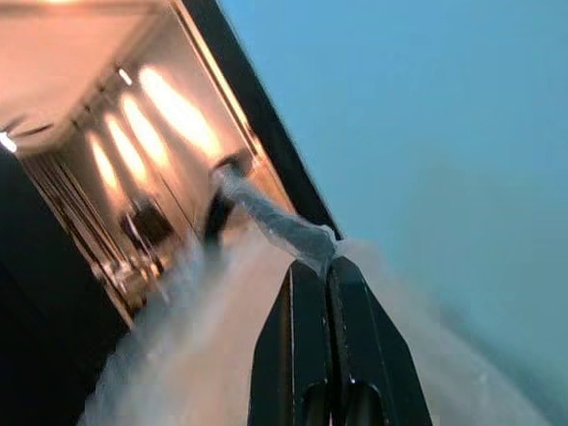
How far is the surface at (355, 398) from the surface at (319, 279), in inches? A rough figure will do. ~1 inch
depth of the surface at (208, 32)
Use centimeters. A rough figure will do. Around 31 centimeters.
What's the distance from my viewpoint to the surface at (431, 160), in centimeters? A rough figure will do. That's 24 centimeters.
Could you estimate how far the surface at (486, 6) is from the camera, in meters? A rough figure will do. Roughly 0.20 meters.
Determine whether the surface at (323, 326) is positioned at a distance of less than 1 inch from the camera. no
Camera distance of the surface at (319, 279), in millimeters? 91 millimeters or so.
